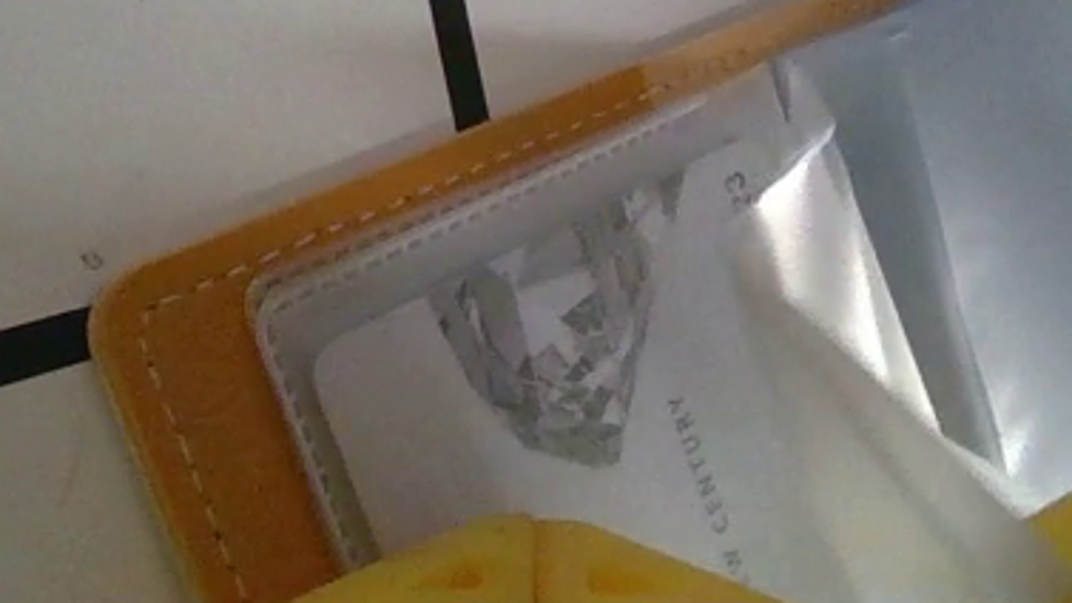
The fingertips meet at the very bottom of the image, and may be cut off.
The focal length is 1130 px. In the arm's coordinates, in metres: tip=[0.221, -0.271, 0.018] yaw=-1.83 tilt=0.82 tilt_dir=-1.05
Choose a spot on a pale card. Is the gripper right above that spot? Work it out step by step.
Pale card: pixel (456, 405)
Spot straight below the gripper: (455, 553)
Error right in the image ~ -0.002 m
Error up in the image ~ 0.014 m
Image right, in the arm's axes = (cos(yaw), sin(yaw)) = (cos(-1.83), sin(-1.83)) = (-0.256, -0.967)
Image up, in the arm's axes = (-sin(yaw), cos(yaw)) = (0.967, -0.256)
Move = error right * image right + error up * image up = -0.002 * (-0.256, -0.967) + 0.014 * (0.967, -0.256) = (0.014, -0.002) m
New position = tip + move = (0.221, -0.271) + (0.014, -0.002) = (0.235, -0.273) m
Length of the move = sqrt(0.014**2 + (-0.002)**2) = 0.014 m
Lined up (within 0.02 m)? 0.014 < 0.02, so yes
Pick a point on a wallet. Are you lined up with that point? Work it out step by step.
Wallet: pixel (186, 391)
Spot straight below the gripper: (455, 553)
Error right in the image ~ -0.025 m
Error up in the image ~ 0.017 m
Image right, in the arm's axes = (cos(yaw), sin(yaw)) = (cos(-1.83), sin(-1.83)) = (-0.256, -0.967)
Image up, in the arm's axes = (-sin(yaw), cos(yaw)) = (0.967, -0.256)
Move = error right * image right + error up * image up = -0.025 * (-0.256, -0.967) + 0.017 * (0.967, -0.256) = (0.023, 0.020) m
New position = tip + move = (0.221, -0.271) + (0.023, 0.020) = (0.244, -0.251) m
Length of the move = sqrt(0.023**2 + 0.020**2) = 0.030 m
Lined up (within 0.02 m)? 0.030 >= 0.02, so no
